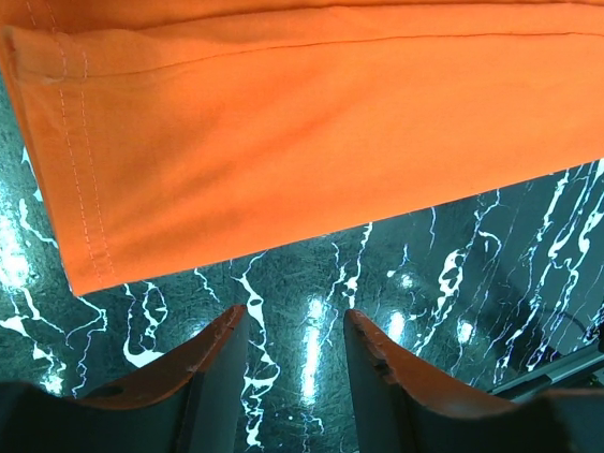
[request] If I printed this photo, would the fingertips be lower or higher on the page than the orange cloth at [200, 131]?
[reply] lower
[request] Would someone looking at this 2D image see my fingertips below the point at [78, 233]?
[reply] yes
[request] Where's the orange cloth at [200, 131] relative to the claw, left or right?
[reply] left
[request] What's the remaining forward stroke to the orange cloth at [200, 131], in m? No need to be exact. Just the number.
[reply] 0.07
